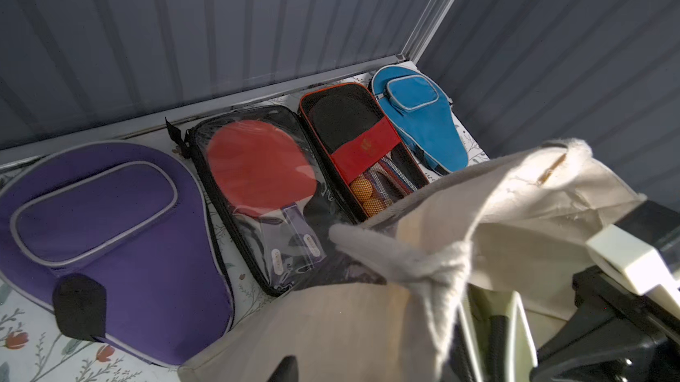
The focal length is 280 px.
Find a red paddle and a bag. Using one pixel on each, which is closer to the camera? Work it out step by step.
Red paddle: pixel (260, 168), depth ≈ 41.2 cm
Bag: pixel (95, 231), depth ≈ 30.8 cm
Depths: 30.8 < 41.2
Closer: bag
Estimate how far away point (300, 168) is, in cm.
44.1
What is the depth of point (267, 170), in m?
0.414
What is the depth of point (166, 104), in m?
0.424
